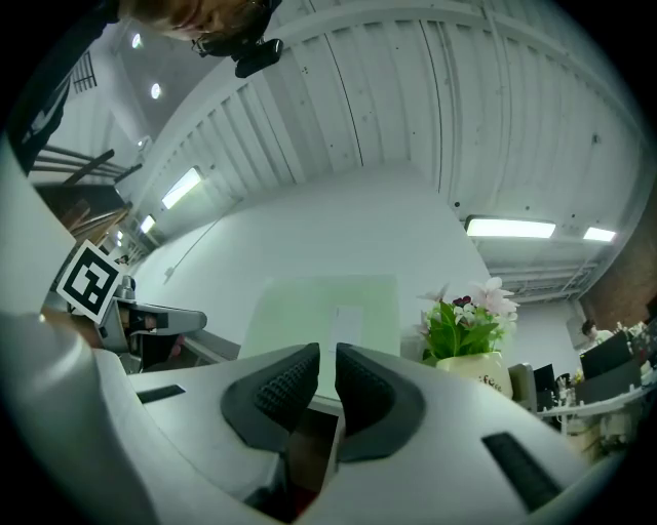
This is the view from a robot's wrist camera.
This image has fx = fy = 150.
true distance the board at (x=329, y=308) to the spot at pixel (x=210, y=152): 2.15 m
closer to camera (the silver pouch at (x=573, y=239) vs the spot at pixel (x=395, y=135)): can't see any silver pouch
